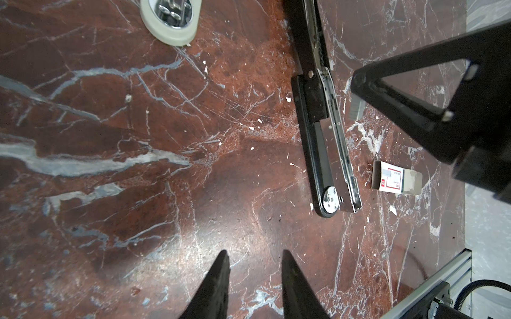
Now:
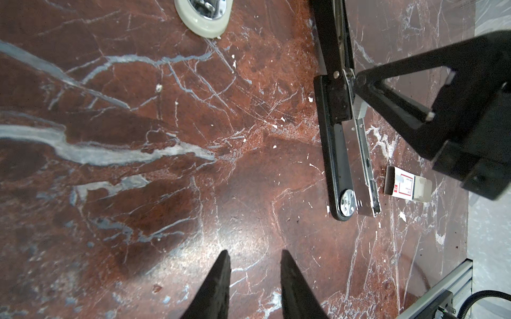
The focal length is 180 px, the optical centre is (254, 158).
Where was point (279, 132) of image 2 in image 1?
[256, 134]
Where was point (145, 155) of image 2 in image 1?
[118, 164]
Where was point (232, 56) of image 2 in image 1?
[203, 62]
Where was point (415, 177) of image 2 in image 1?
[404, 170]
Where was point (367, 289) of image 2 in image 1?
[356, 284]
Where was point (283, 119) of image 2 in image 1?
[259, 120]
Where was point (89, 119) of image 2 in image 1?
[59, 132]
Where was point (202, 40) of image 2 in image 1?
[171, 49]
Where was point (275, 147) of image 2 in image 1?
[252, 148]
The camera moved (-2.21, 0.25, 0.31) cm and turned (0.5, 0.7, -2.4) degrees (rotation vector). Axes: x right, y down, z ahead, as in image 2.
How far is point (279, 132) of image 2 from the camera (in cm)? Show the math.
Match in image 1: (256, 134)
Lens distortion: small
Without the rotation = (256, 134) rotated by (-0.5, -0.7, 2.4) degrees = (255, 136)
Disparity in x = 255 - 279 = -24 px
Pixels from centre = 255 - 254 = 1 px
Depth = (focal length · move right - pixels from centre · move ahead) / disparity = (180 · (-2.21) - 1 · 0.31) / (-24) = (-397.8 - 0.31) / (-24) = -398.11 / (-24) = 16.6 cm
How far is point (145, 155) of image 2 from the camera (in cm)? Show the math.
Match in image 1: (118, 164)
Lens distortion: small
Without the rotation = (118, 164) rotated by (-0.5, -0.7, 2.4) degrees = (114, 160)
Disparity in x = 114 - 145 = -31 px
Pixels from centre = 114 - 254 = -140 px
Depth = (focal length · move right - pixels from centre · move ahead) / disparity = (180 · (-2.21) - (-140) · 0.31) / (-31) = (-397.8 - (-43.4)) / (-31) = -354.4 / (-31) = 11.4 cm
